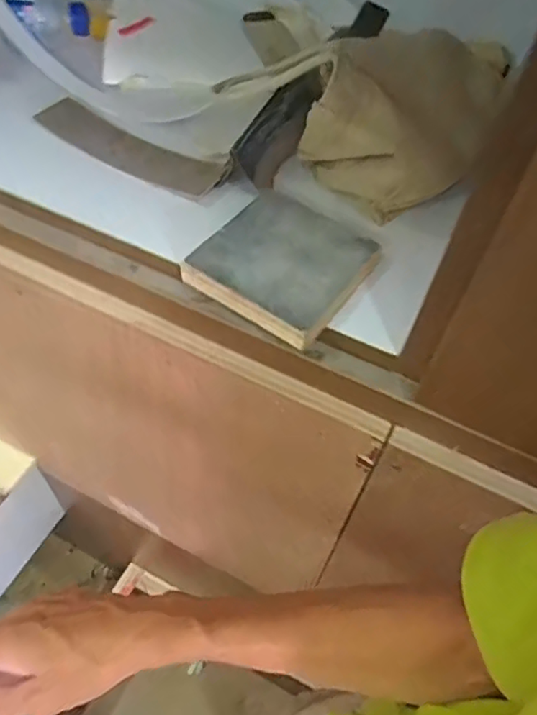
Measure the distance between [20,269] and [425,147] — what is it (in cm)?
36.3

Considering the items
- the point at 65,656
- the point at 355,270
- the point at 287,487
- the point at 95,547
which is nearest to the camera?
the point at 65,656

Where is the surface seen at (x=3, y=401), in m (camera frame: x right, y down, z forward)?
(-0.364, 0.061, 0.768)

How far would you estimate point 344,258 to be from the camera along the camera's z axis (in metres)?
0.425

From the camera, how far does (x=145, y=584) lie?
1.165m

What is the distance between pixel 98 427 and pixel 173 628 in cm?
37.4

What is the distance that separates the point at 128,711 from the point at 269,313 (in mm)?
1151

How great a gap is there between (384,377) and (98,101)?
1.326 feet

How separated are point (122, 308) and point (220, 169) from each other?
0.152 metres

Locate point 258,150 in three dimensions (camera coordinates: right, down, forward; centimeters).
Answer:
(-0.9, -17.3, 46.7)

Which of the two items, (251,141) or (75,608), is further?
(251,141)

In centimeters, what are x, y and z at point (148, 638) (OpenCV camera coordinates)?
(-7.8, 18.3, 36.5)

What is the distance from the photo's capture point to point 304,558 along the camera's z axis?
26.69 inches

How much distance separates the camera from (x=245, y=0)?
24.59 inches

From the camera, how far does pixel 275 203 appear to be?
0.458 metres

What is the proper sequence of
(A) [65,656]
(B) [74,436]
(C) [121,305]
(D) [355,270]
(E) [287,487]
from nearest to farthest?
(A) [65,656] → (D) [355,270] → (C) [121,305] → (E) [287,487] → (B) [74,436]

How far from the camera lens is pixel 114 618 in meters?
0.368

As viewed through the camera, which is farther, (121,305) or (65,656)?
(121,305)

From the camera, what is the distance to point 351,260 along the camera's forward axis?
42.5 centimetres

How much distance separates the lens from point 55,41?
0.598 metres

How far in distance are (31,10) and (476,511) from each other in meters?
0.652

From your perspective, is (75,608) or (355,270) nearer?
(75,608)

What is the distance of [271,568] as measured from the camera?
0.773 metres
